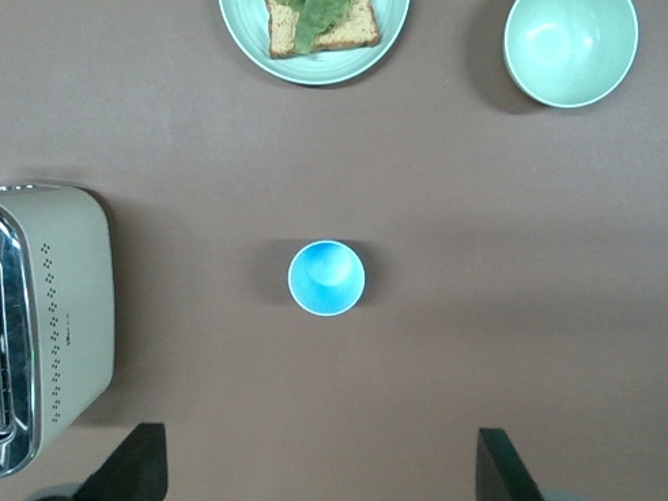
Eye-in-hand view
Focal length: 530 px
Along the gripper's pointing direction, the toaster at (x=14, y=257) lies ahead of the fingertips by 26.4 cm.
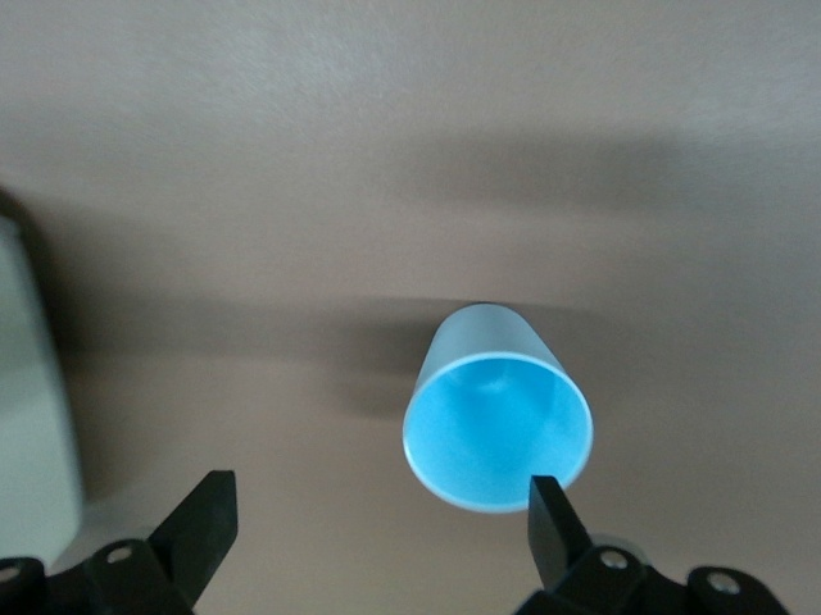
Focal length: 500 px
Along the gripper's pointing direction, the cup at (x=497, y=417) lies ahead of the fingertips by 9.9 cm.
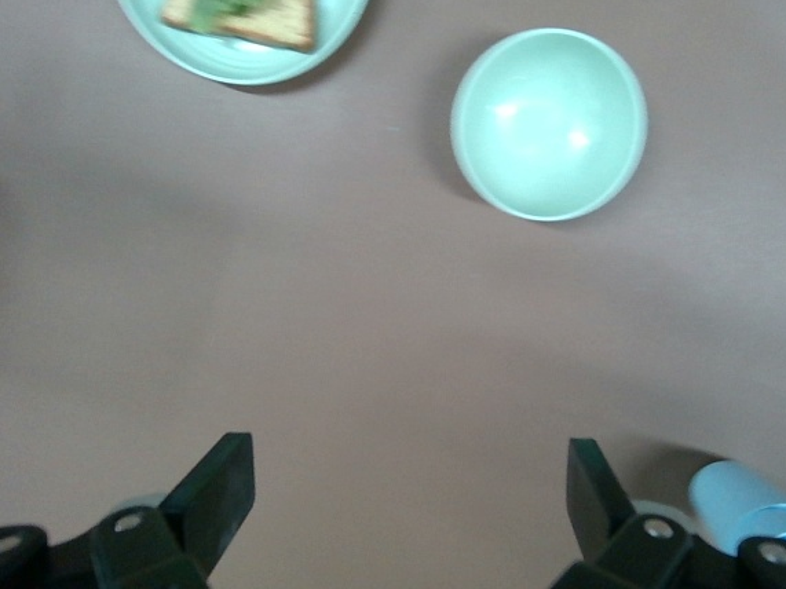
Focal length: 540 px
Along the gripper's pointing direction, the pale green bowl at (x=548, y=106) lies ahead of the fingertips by 27.3 cm.
